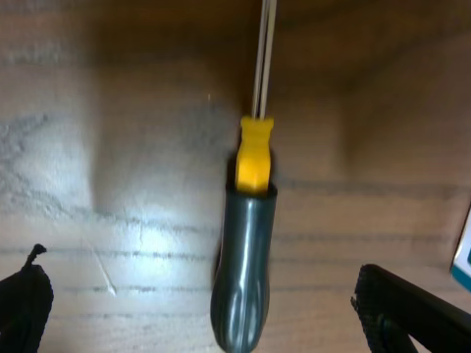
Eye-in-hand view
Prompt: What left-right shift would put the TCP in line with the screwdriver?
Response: right 0.6 in

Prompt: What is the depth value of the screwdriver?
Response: 4.7 in

